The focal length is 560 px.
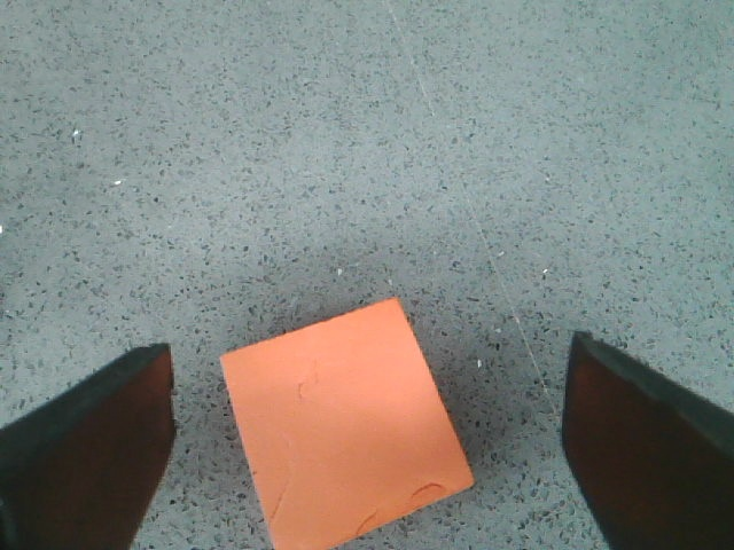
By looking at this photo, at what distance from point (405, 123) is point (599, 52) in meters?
0.128

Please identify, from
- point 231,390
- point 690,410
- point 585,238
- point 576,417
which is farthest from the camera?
point 585,238

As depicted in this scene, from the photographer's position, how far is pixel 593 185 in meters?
0.286

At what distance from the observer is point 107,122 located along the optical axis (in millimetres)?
265

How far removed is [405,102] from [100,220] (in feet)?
0.514

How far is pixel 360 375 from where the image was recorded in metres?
0.173

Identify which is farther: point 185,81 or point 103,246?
point 185,81

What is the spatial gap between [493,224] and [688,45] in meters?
0.182

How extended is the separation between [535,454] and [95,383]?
19.2cm

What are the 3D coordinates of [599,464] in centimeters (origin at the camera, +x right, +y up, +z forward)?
(3.6, -3.4, 8.9)

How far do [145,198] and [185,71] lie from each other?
7.3cm

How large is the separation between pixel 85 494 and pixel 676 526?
0.076 meters

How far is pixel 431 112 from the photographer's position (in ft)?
0.955

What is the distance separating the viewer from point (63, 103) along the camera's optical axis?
26.6cm

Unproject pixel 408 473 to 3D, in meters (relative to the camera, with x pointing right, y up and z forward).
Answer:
(0.012, -0.065, 0.164)

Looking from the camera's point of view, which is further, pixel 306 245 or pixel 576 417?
pixel 306 245

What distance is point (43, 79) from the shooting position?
27.0 cm

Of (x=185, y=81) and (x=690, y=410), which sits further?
(x=185, y=81)

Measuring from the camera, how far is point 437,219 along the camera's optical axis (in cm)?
26.6

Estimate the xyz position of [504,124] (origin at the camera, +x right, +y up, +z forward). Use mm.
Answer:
(71, 65, 294)

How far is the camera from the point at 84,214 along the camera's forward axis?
0.804 feet

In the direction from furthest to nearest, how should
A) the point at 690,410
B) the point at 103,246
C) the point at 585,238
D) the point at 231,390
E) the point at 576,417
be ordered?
the point at 585,238, the point at 103,246, the point at 231,390, the point at 576,417, the point at 690,410

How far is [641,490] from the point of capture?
7.9cm
